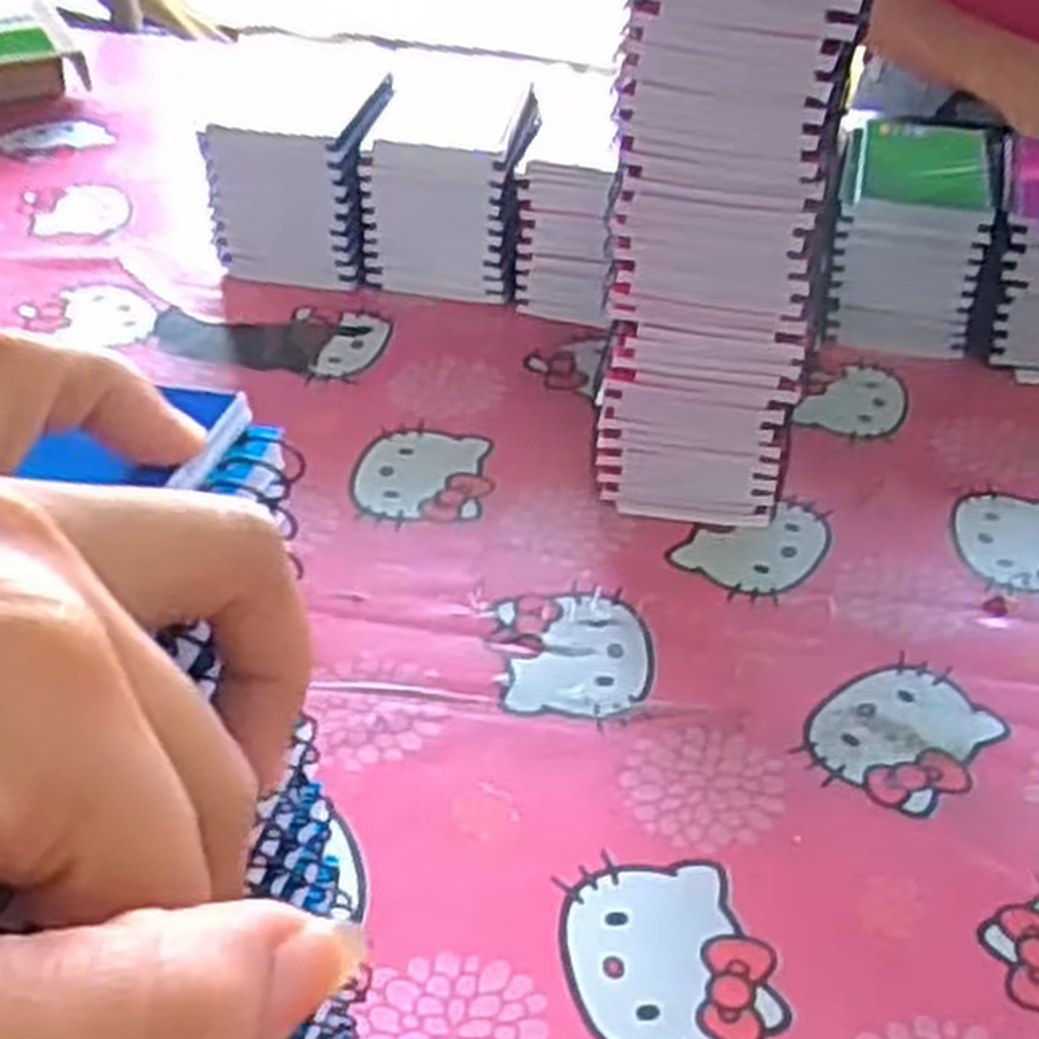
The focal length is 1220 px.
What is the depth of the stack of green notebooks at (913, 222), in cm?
80.4
